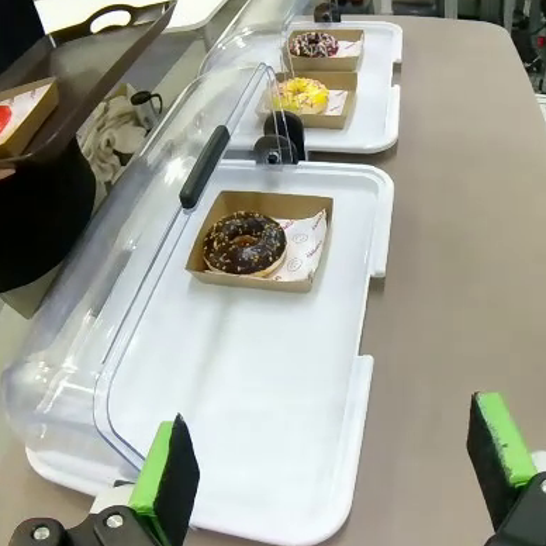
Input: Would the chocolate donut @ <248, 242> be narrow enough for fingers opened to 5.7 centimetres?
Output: no
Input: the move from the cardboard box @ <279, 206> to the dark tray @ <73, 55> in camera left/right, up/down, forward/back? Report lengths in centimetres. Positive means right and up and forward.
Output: (-30.1, 23.7, 5.1)
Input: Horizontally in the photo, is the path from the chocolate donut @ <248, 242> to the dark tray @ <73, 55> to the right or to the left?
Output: left
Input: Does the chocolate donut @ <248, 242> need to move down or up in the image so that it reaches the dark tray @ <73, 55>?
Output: up
